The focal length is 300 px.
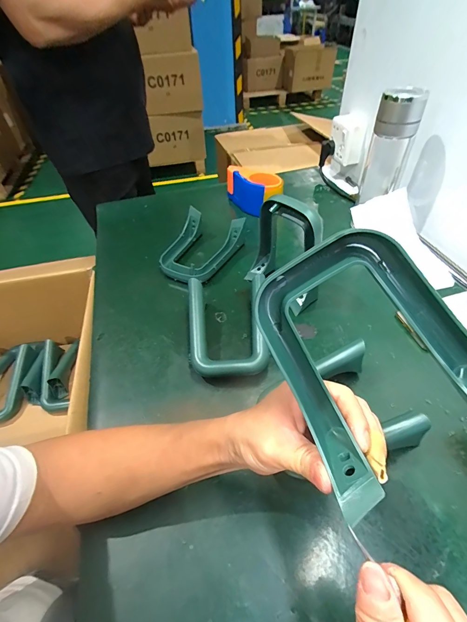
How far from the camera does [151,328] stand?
0.495 meters

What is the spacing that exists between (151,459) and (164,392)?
143 mm

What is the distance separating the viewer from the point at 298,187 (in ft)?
2.622

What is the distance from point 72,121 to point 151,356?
616mm

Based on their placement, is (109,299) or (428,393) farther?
(109,299)

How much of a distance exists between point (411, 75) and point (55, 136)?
798 millimetres

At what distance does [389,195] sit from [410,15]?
12.62 inches

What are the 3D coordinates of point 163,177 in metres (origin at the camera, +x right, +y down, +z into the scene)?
(-0.577, -1.095, 2.491)

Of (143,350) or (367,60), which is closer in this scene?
(143,350)

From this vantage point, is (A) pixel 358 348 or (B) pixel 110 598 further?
(A) pixel 358 348

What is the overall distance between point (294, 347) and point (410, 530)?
230mm

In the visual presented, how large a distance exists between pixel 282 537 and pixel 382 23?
34.78 inches

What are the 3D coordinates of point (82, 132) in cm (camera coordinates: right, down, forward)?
(-36.7, -43.3, 73.6)

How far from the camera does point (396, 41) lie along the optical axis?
595mm

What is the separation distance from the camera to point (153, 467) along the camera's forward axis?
0.907ft

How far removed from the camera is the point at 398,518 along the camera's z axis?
30.3 cm

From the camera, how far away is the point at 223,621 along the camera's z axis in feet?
0.859

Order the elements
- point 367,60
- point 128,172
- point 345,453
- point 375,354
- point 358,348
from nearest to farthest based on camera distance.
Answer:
point 345,453 < point 358,348 < point 375,354 < point 367,60 < point 128,172

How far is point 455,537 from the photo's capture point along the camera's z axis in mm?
290

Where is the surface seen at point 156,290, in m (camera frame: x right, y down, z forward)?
(-0.144, -0.038, 0.564)

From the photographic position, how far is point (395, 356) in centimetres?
42.9

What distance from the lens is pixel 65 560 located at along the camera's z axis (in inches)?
15.85

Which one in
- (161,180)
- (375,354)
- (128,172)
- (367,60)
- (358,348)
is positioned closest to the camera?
(358,348)
